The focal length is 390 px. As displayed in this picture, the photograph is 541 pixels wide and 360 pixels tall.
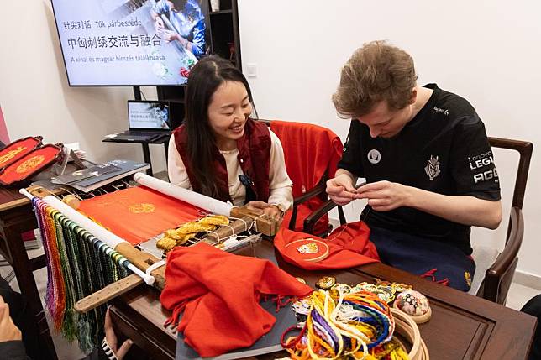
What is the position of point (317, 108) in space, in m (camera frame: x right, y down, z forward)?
(0.32, -0.48, 2.62)

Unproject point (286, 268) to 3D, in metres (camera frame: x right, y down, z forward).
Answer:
(0.04, 0.21, 0.91)

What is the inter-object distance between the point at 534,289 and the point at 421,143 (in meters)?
1.45

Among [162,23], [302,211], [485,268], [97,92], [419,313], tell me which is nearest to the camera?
[419,313]

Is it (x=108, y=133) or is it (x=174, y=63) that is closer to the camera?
(x=174, y=63)

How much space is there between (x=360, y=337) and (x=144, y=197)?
0.97 metres

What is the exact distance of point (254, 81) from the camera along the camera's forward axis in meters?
2.92

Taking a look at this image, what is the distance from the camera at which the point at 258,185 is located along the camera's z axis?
1.55m

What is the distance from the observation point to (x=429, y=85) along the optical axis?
49.3 inches

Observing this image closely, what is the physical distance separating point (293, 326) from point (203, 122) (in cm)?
92

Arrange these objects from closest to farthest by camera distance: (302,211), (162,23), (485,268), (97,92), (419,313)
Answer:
1. (419,313)
2. (485,268)
3. (302,211)
4. (162,23)
5. (97,92)

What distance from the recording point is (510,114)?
1889mm

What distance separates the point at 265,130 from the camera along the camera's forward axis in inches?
60.6

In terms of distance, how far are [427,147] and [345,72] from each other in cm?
38

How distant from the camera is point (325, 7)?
237cm

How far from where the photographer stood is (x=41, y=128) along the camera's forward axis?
313 centimetres

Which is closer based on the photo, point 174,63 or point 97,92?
point 174,63

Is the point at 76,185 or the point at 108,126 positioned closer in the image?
the point at 76,185

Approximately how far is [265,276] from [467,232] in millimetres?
799

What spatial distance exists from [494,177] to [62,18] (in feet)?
10.3

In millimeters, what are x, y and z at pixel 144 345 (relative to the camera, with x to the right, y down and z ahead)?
(-257, 336, 792)

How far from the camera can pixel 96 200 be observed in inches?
53.1

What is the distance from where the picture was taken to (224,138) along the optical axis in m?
1.50
